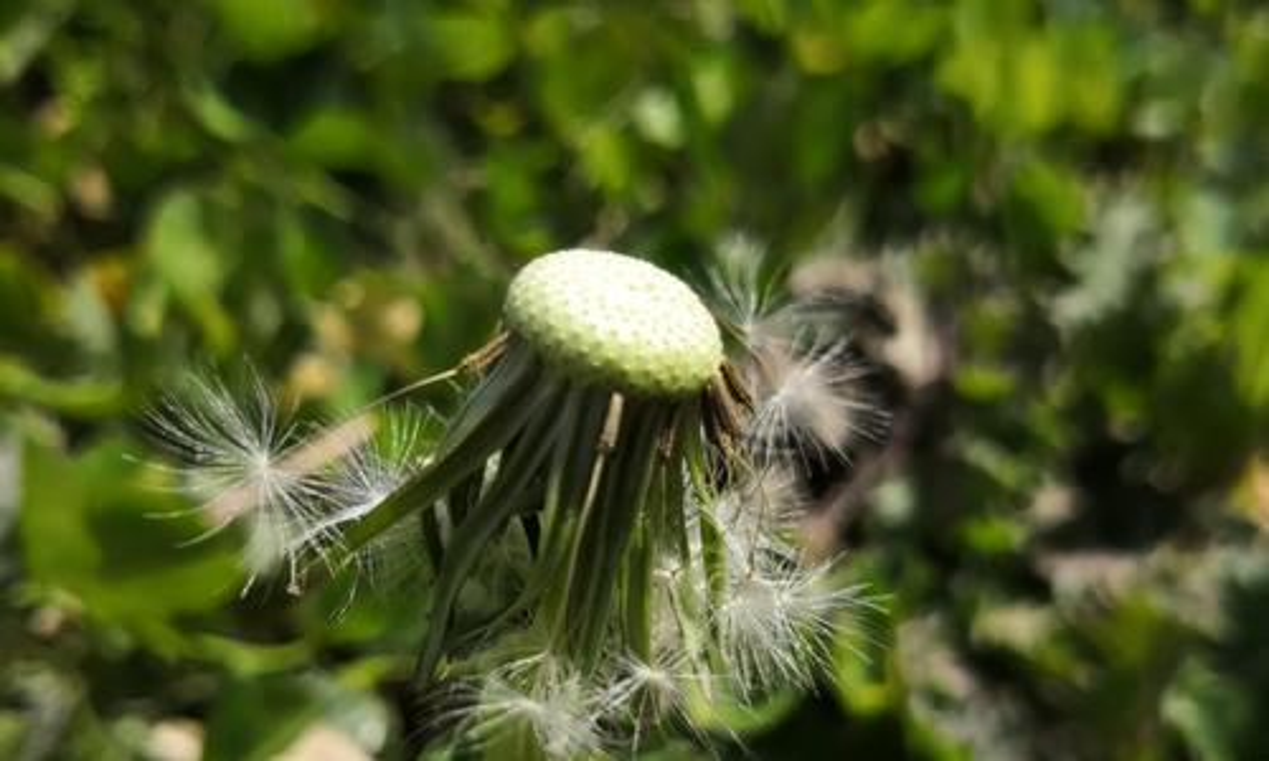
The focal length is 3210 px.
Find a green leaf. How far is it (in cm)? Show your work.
Position in the image: (118, 541)
Edges: (24, 468), (211, 610)
Apparent size = sqrt((211 - 24)^2 + (610 - 468)^2) = 235 px
True size: about 2.0 cm
Depth = focal length * true size / apparent size = 3210 * 2.0 / 235 = 27.3 cm
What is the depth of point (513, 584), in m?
0.230
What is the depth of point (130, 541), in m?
0.272
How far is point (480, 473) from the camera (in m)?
0.227
